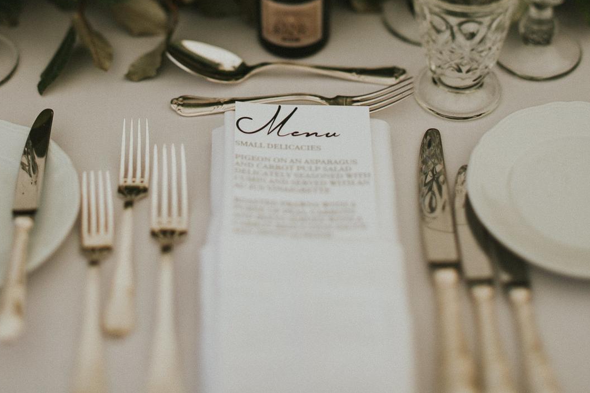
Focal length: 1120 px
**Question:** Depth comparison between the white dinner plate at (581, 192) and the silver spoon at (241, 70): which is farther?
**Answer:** I'd go with the silver spoon.

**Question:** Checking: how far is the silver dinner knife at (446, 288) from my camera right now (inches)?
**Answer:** About 27 in.

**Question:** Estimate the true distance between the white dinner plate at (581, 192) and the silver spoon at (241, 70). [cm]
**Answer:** I'd say 27 cm.

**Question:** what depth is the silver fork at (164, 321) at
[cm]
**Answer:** It's about 66 cm away.

